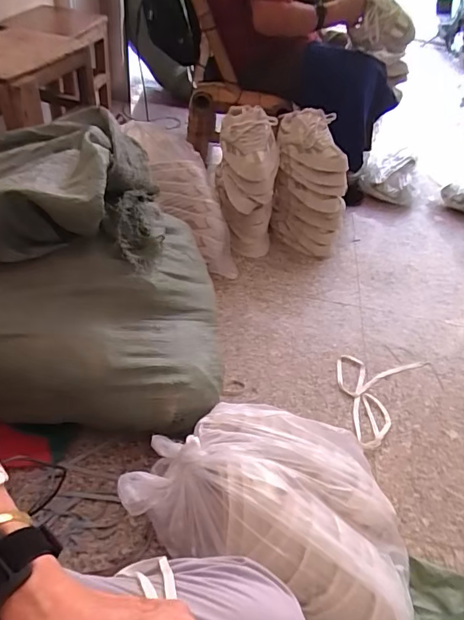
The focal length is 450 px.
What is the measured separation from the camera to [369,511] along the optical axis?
71.5cm

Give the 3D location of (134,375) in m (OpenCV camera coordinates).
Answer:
(-0.159, 0.107, 0.743)

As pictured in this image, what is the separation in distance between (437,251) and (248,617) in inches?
56.12

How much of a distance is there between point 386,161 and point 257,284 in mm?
877

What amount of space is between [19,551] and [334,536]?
0.47 meters

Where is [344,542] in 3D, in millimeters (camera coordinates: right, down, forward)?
(155, 319, 623)

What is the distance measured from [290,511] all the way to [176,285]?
43.2 cm

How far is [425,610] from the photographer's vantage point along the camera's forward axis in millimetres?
732

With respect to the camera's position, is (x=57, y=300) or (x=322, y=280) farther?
(x=322, y=280)

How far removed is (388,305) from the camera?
129.2 centimetres

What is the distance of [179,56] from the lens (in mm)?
1343

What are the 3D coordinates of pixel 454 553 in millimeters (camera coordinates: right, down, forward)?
(396, 434, 808)

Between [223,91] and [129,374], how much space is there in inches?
41.89

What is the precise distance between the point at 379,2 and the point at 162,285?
1281 millimetres

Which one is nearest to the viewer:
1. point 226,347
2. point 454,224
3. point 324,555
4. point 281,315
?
point 324,555

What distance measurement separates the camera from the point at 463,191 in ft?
5.50

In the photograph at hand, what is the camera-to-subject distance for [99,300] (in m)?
0.76

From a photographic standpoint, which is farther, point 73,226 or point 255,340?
point 255,340

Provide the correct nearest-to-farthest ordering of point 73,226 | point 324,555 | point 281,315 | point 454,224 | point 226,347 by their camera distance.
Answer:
point 324,555 < point 73,226 < point 226,347 < point 281,315 < point 454,224

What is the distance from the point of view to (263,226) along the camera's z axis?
1303mm

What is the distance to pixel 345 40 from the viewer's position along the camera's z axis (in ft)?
5.22

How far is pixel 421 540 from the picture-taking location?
822mm

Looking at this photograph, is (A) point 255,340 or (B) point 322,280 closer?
(A) point 255,340
